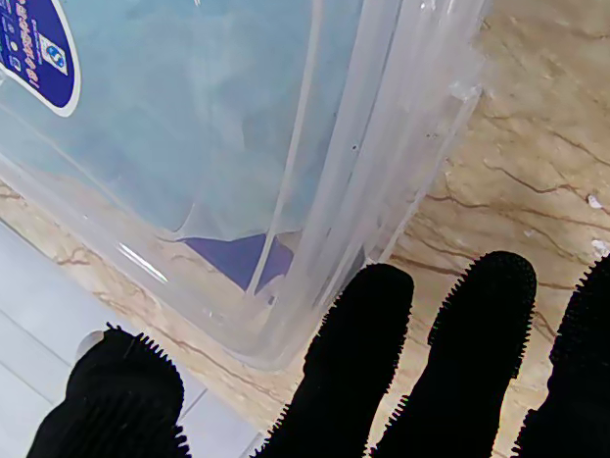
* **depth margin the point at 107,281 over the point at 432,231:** 19 cm.
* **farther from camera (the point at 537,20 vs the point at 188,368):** The point at 188,368.
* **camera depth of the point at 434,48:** 16 cm.
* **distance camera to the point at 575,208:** 16 cm.
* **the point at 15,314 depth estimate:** 39 cm.
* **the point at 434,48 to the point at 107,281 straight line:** 29 cm.
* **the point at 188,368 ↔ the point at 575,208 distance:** 29 cm.
